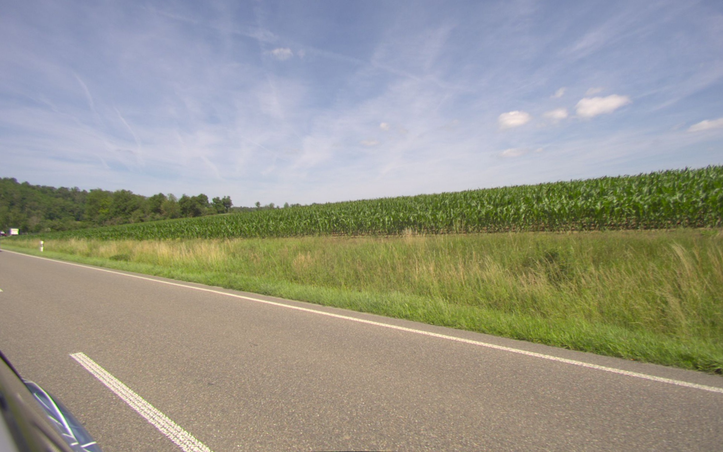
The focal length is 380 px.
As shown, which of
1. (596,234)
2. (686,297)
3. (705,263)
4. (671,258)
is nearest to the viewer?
(686,297)

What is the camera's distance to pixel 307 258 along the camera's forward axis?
12.6m

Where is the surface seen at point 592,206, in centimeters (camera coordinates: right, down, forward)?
(652, -50, 1037)

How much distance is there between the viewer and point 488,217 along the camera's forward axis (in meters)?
12.1

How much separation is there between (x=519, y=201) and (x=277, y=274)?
337 inches

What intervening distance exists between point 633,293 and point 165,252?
18.2m

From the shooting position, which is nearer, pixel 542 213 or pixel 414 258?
pixel 414 258

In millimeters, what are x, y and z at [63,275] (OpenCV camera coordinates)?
(-10903, 1842, 14000)

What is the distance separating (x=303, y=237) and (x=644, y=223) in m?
12.5

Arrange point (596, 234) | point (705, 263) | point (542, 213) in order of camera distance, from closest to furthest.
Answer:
point (705, 263), point (596, 234), point (542, 213)

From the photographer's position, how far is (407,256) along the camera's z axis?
10313mm

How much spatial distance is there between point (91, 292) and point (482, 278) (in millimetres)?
9777

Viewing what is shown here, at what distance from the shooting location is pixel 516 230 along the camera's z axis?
1167cm

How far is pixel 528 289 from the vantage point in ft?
24.2

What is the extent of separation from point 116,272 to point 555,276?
15735 mm

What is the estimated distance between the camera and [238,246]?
16.4 meters

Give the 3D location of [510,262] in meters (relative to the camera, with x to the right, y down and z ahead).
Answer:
(3.61, 0.86, 8.75)

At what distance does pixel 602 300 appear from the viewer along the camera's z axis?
6.43 m

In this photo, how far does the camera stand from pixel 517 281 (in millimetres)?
8092

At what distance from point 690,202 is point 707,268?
3.59m

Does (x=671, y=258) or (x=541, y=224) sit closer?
(x=671, y=258)

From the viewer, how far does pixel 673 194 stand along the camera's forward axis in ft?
29.0

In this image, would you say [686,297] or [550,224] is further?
[550,224]
